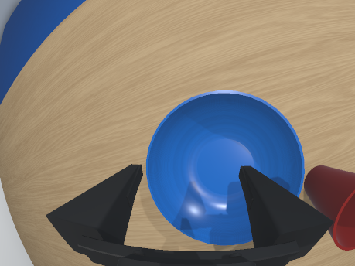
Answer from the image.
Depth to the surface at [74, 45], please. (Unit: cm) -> ~33 cm
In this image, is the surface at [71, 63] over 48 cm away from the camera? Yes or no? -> no
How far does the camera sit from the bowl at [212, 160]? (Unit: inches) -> ~9 in
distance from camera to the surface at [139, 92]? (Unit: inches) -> ~11 in
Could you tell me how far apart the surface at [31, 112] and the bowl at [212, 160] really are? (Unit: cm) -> ~52 cm
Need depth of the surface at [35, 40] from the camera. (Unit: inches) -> ~63 in
